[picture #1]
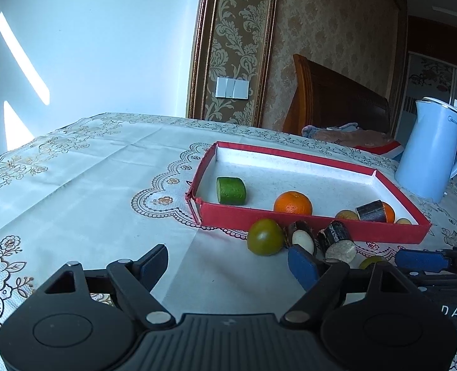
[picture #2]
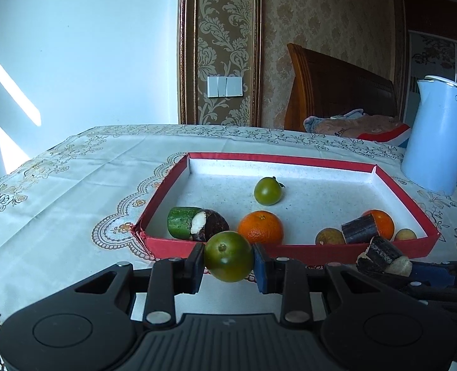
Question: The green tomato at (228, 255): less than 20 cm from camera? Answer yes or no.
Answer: Yes.

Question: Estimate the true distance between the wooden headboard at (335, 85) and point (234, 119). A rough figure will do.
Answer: Approximately 79 cm.

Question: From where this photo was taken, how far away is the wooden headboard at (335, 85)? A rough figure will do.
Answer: Approximately 131 cm.

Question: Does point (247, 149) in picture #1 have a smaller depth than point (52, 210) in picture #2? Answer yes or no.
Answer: No.

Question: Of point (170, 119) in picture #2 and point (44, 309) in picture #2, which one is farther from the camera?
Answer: Point (170, 119) in picture #2.

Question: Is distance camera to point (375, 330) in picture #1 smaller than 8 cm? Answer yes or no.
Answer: Yes.

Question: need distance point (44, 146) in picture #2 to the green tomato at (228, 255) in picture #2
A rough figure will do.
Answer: Approximately 93 cm.

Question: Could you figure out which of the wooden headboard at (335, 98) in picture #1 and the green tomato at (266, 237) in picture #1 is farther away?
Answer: The wooden headboard.

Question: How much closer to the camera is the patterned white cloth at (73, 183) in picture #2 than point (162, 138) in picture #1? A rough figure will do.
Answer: 15 cm.

